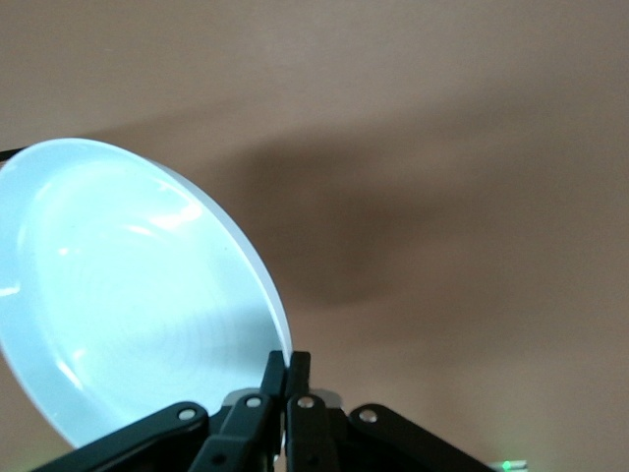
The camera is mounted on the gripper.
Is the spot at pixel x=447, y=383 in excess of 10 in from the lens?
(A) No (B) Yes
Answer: B
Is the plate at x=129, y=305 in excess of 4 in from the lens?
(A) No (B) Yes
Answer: B
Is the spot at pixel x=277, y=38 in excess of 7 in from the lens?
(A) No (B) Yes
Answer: B
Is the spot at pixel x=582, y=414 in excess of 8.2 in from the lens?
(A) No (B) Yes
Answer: B
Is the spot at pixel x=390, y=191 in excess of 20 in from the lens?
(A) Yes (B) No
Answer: B
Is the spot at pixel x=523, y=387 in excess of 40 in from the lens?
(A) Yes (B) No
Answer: B
